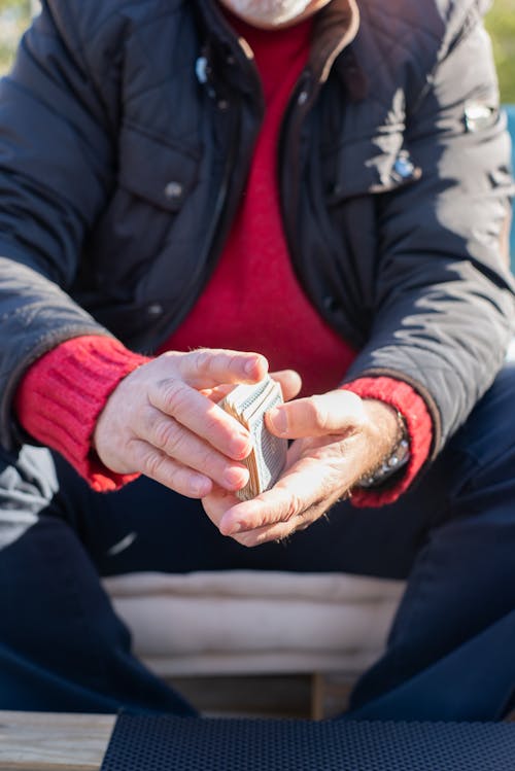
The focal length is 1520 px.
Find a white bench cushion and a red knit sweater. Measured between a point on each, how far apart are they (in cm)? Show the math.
White bench cushion: pixel (254, 620), depth ≈ 187.2 cm
Red knit sweater: pixel (230, 310), depth ≈ 185.3 cm
Difference across the image ≈ 38.3 cm
Depth difference = 187.2 − 185.3 = 1.9 cm
Distance = √(difference across the image² + depth difference²) = √(38.3² + 1.9²) = 38.3 cm
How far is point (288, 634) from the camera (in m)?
1.876
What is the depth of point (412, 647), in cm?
168.4
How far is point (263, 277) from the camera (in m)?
1.846
